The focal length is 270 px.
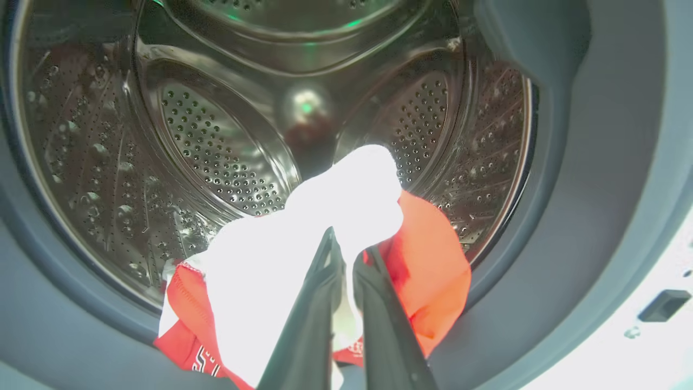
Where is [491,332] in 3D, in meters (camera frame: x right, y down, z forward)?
(0.078, 0.066, 0.140)

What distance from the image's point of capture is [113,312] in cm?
18.3

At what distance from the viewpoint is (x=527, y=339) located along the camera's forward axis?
128 mm

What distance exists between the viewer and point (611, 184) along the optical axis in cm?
9.1

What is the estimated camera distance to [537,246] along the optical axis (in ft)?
0.415

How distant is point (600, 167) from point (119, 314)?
289 mm

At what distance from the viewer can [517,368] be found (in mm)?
129

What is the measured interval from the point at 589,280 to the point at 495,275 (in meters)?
0.045

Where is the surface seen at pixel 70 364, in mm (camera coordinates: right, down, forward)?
(-165, 92, 146)

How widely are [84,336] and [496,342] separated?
0.822ft

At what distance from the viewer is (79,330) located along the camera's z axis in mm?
161

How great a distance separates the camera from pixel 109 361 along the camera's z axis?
0.536 ft

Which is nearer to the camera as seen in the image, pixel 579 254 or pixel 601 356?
pixel 579 254

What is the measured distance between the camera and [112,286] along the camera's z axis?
19.0 cm

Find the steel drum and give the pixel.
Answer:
[216, 151]

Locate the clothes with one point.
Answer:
(427, 259)

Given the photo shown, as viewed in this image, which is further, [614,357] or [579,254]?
[614,357]

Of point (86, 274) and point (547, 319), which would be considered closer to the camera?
point (547, 319)

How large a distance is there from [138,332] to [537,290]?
25.4cm
